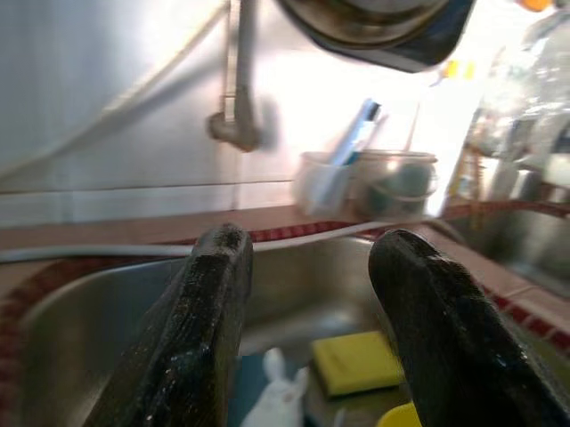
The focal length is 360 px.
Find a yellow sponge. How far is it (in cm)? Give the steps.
Position in the image: (359, 362)
Edges: (353, 334), (363, 391)
Size in the image = √((363 - 353)² + (391 - 334)²) = 58 px
Physical size ≈ 7.3 cm
Distance = focal length · physical size / size in the image = 360 · 7.3 / 58 = 45.3 cm
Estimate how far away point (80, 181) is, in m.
0.369
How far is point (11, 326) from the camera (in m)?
0.244
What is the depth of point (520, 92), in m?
0.590
